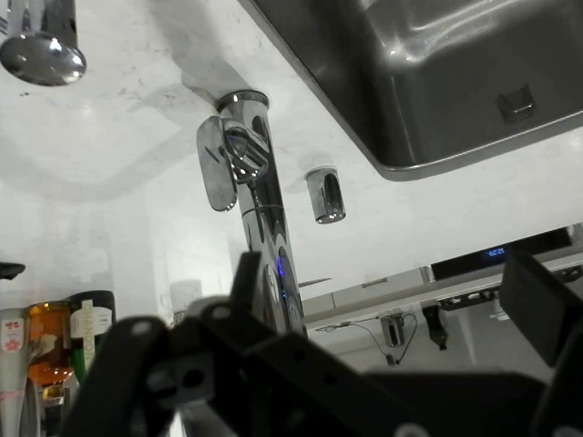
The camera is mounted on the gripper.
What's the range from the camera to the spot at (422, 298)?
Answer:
Approx. 2.72 metres.
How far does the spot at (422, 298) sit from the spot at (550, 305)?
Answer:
Approx. 2.74 metres.
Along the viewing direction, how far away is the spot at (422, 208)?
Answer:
Approx. 0.87 metres.
